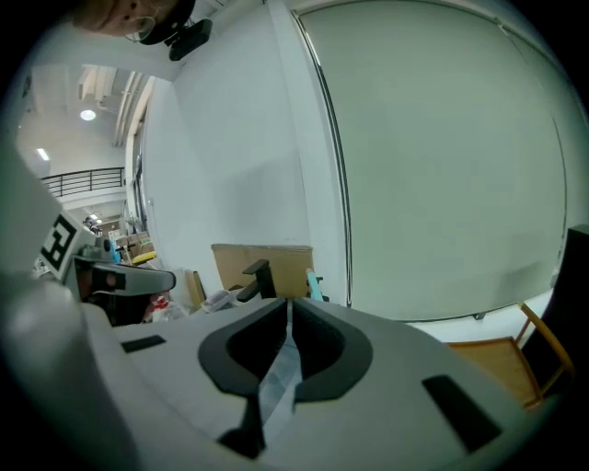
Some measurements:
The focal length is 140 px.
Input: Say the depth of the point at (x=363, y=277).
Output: About 0.579 meters
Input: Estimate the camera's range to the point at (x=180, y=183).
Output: About 0.777 meters
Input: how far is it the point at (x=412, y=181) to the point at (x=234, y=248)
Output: About 0.811 meters
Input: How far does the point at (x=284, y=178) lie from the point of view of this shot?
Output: About 0.473 meters
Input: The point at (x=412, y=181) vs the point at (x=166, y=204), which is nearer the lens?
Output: The point at (x=412, y=181)
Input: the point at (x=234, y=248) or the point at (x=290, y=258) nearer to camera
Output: The point at (x=290, y=258)
